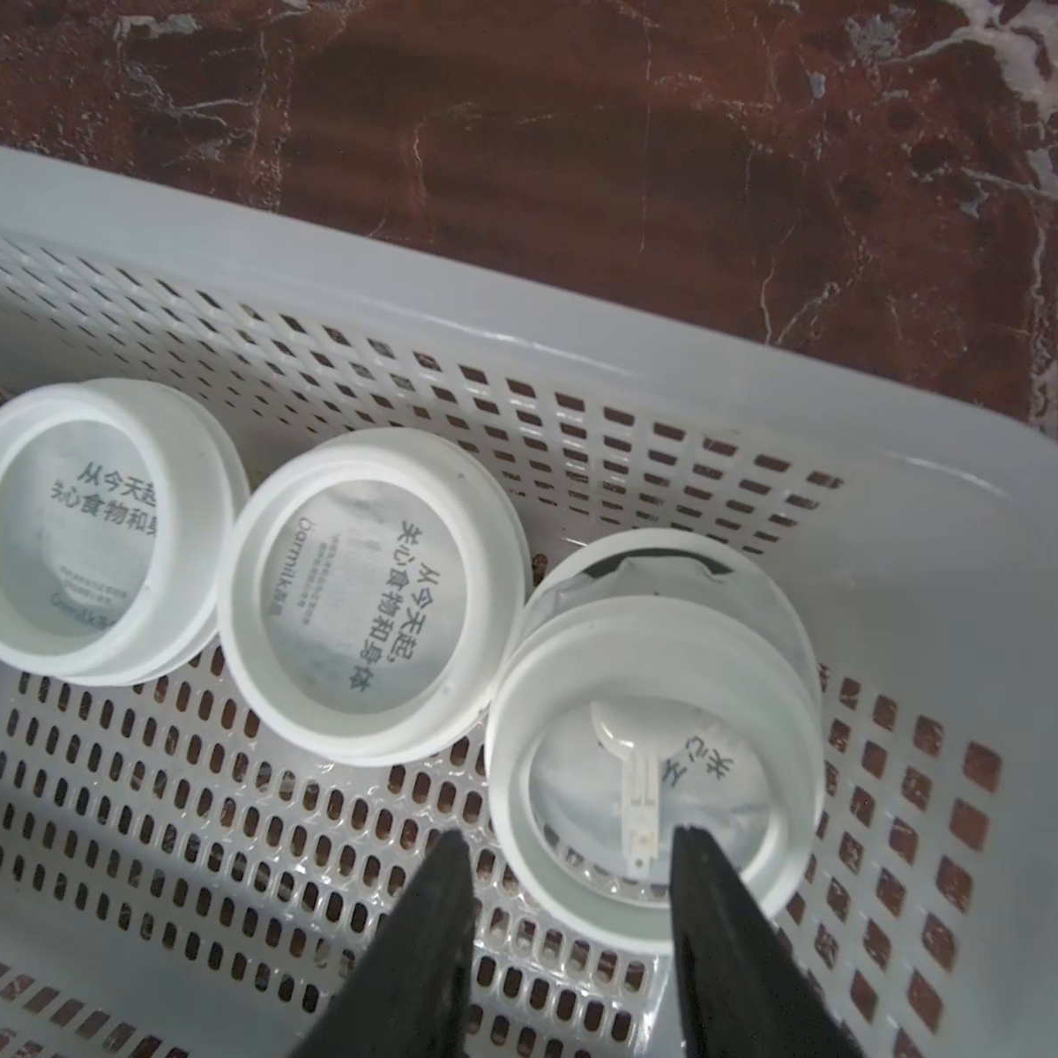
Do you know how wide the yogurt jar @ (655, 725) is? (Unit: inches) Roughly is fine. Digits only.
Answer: 3
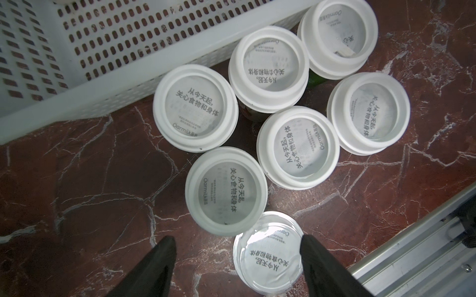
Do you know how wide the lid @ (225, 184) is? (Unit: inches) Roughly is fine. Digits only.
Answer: 3
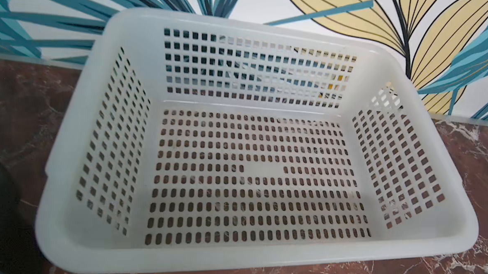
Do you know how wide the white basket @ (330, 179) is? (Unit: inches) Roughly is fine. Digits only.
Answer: 14
